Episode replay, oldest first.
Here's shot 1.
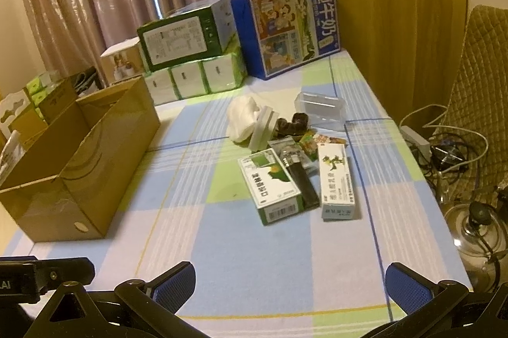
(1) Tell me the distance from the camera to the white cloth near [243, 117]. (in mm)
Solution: approximately 476 millimetres
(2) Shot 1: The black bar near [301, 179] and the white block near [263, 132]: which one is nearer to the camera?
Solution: the black bar
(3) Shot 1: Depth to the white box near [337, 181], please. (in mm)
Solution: approximately 365 millimetres
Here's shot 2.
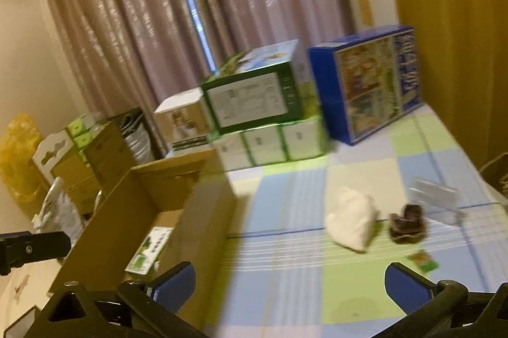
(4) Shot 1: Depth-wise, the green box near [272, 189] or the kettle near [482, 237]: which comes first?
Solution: the green box
